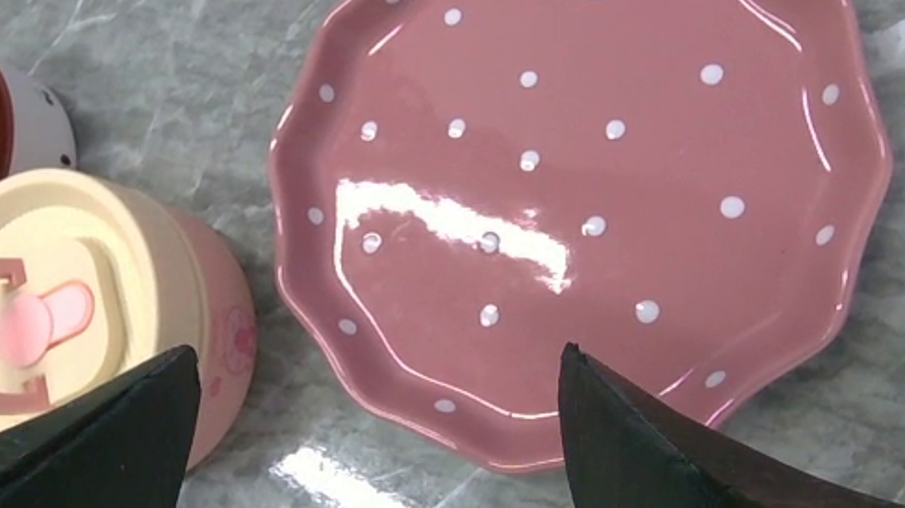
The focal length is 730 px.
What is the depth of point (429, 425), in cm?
23.3
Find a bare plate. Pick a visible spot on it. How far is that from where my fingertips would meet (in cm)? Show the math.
Where the fingertips would meet: pixel (373, 366), depth ≈ 14.9 cm
Bare plate: pixel (572, 151), depth ≈ 24.4 cm
Ahead = object depth − fingertip depth = 24.4 − 14.9 = 9.5 cm
Right of the fingertips ≈ 6.3 cm
Down from the fingertips ≈ -6.0 cm
Straight-line distance = √(ahead² + right² + down²) = √(9.5² + 6.3² + (-6.0)²) = 12.9 cm
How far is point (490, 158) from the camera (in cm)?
25.4
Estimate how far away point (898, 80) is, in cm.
22.0
